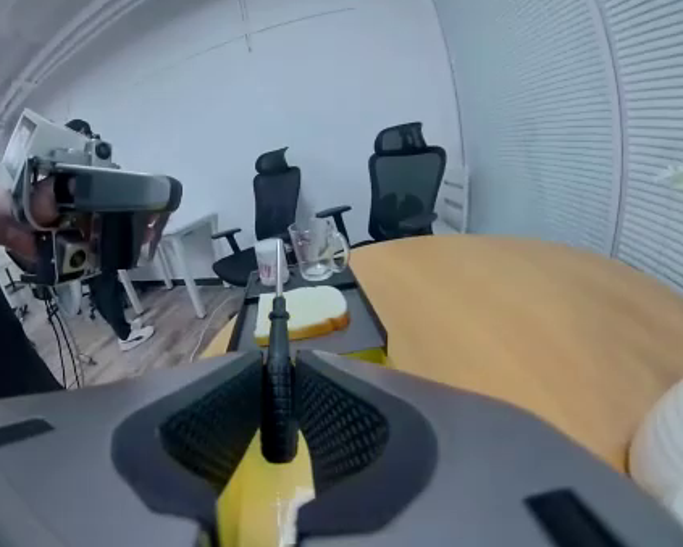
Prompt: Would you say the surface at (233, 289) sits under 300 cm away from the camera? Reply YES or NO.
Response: YES

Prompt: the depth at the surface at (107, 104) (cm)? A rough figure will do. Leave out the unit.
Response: 134

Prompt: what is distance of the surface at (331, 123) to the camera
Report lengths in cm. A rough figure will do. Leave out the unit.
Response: 153

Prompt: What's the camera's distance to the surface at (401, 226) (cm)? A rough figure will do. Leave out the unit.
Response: 101

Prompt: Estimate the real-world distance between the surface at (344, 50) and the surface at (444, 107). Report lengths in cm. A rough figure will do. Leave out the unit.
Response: 80

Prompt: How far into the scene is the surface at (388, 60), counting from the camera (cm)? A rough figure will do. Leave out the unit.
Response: 132

